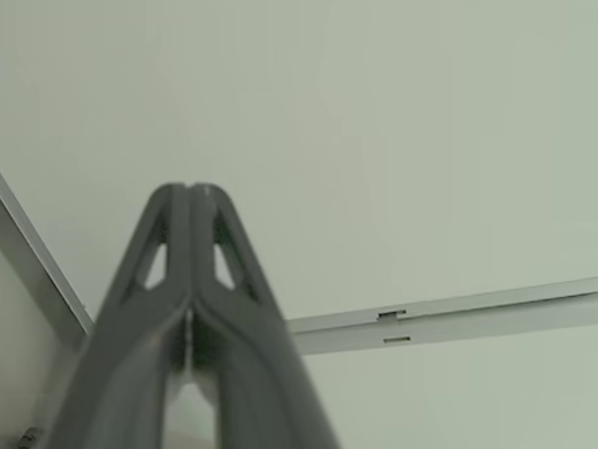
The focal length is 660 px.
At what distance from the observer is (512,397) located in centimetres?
97.9

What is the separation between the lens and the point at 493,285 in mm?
862

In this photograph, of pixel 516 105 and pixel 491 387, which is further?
pixel 491 387

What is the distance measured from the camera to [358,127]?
0.726 m

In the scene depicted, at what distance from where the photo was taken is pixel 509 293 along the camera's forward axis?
2.855 feet

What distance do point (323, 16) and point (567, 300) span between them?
487 millimetres

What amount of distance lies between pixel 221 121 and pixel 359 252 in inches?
9.55

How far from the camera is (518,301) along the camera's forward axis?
34.76 inches

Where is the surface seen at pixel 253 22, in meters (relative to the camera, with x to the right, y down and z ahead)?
(-0.045, -0.203, 0.652)

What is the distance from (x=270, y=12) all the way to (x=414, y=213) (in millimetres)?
292

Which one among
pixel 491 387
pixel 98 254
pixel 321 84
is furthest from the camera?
pixel 491 387

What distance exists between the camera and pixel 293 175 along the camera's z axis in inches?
29.89

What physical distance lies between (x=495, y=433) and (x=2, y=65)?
855mm

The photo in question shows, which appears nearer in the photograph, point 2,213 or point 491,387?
point 2,213

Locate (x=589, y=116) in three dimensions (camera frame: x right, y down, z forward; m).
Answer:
(0.293, -0.111, 0.722)

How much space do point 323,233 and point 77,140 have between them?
0.314 m

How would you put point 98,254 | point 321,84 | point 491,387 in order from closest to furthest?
point 321,84 < point 98,254 < point 491,387

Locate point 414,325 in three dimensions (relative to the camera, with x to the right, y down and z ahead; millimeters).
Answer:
(150, 133, 900)

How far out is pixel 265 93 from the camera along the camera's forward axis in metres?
0.698

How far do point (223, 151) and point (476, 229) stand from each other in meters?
0.310

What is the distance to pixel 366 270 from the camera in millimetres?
843

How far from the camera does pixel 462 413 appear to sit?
0.996m
